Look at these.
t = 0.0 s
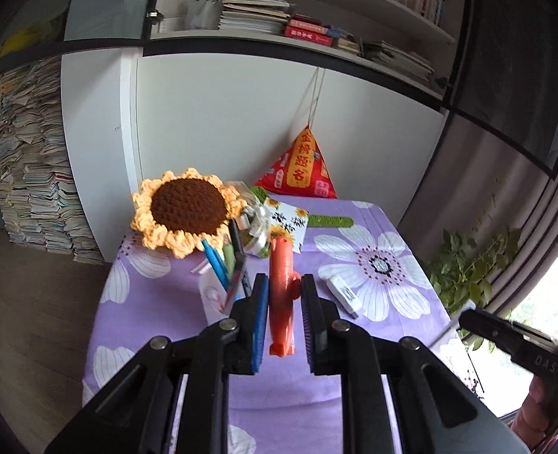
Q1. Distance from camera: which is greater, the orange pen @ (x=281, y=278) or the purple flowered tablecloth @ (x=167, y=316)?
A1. The more distant is the purple flowered tablecloth.

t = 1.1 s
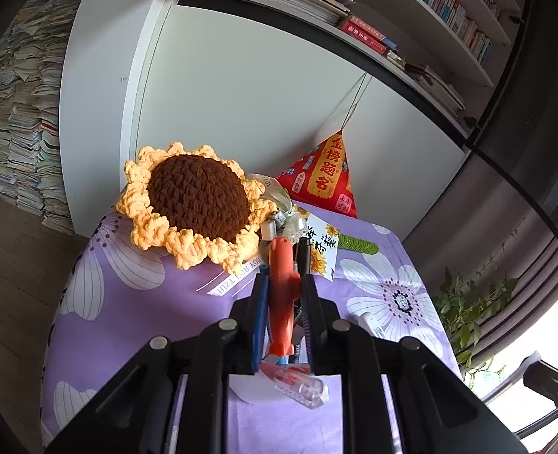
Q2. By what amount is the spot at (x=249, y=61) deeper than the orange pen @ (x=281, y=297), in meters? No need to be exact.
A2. Approximately 0.30 m.

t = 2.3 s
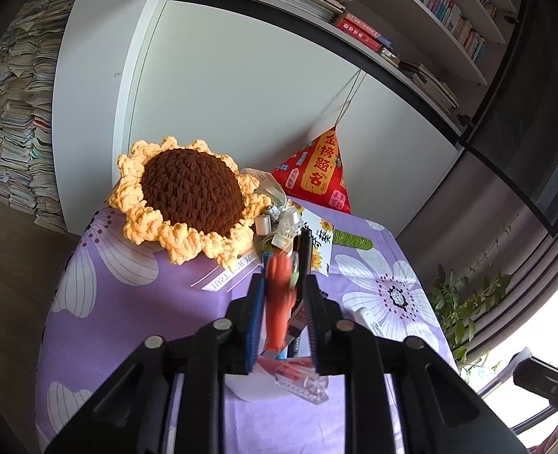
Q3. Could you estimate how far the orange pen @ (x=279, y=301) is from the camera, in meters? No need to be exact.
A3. The camera is 0.12 m from the orange pen @ (x=279, y=301).

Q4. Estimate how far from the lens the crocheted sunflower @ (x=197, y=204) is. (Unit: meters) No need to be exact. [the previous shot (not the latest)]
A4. 0.23 m from the camera.

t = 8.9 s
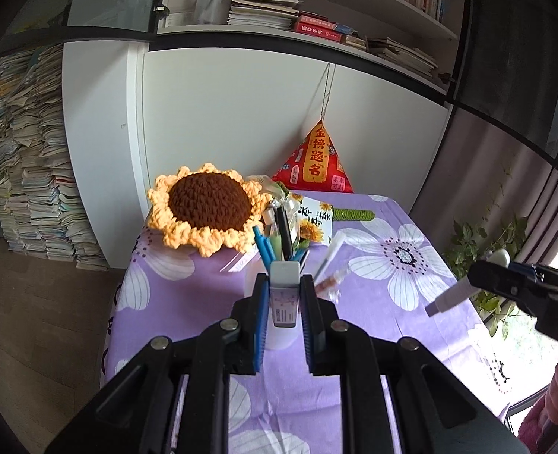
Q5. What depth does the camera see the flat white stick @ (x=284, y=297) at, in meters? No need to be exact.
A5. About 0.12 m.

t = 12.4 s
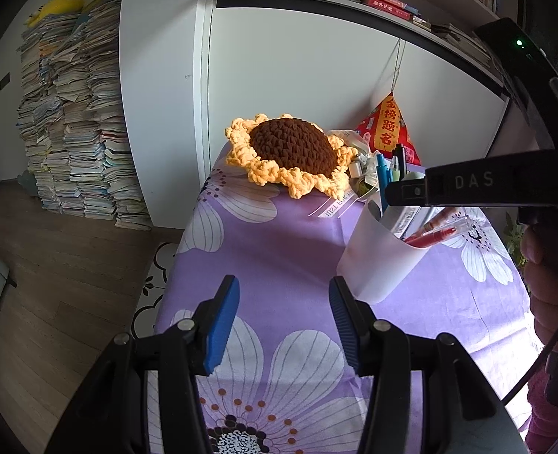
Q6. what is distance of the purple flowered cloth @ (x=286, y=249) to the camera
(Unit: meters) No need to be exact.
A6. Its depth is about 0.26 m.

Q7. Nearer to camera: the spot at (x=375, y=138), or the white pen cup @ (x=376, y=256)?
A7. That would be the white pen cup @ (x=376, y=256).

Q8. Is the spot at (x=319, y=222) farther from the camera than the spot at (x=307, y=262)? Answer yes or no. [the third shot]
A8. Yes

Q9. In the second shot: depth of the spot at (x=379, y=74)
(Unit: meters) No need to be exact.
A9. Estimated at 0.46 m.

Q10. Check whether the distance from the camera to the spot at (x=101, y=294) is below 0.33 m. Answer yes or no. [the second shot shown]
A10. Yes

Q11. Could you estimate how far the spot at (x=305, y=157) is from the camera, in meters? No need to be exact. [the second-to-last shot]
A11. Approximately 0.57 m.

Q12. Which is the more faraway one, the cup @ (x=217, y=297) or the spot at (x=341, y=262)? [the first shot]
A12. The spot at (x=341, y=262) lies farther out.

